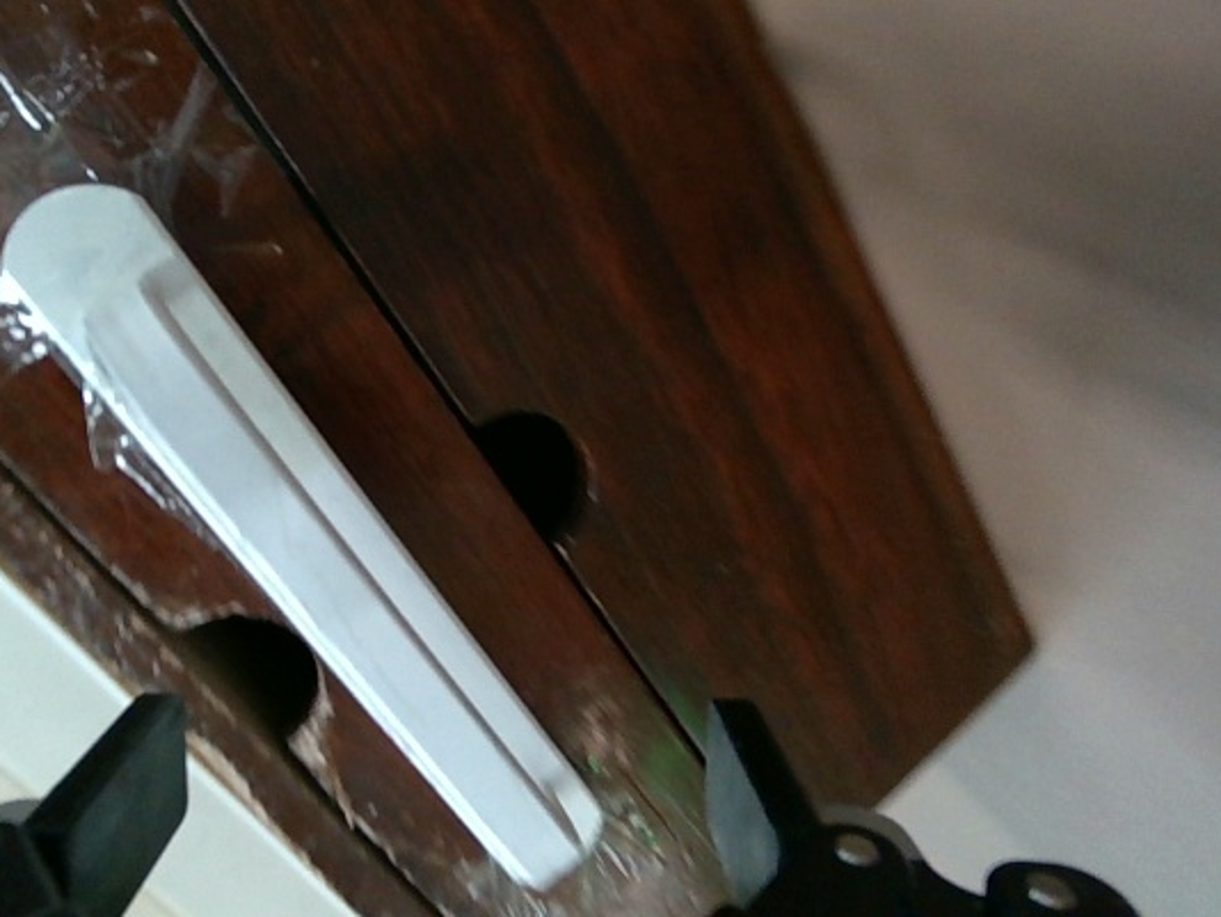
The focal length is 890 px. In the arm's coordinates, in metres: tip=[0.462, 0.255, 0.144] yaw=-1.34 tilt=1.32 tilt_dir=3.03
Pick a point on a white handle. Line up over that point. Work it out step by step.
White handle: at (106, 282)
Where the gripper would land: (1019, 187)
Error right in the picture ≈ -0.097 m
Error up in the picture ≈ 0.010 m (measured parallel to the ground, though from here the point appears below the landing spot)
Picture right, in the arm's axes = (cos(yaw), sin(yaw)) = (cos(-1.34), sin(-1.34)) = (0.229, -0.973)
Picture up, in the arm's axes = (-sin(yaw), cos(yaw)) = (0.973, 0.229)
Move = error right × picture right + error up × picture up = -0.097 × (0.229, -0.973) + 0.010 × (0.973, 0.229) = (-0.012, 0.097) m
New position = tip + move = (0.462, 0.255) + (-0.012, 0.097) = (0.450, 0.352) m
Distance to move = √((-0.012)² + 0.097²) = 0.098 m
Lined up already (within 0.02 m)? 0.098 ≥ 0.02, so no
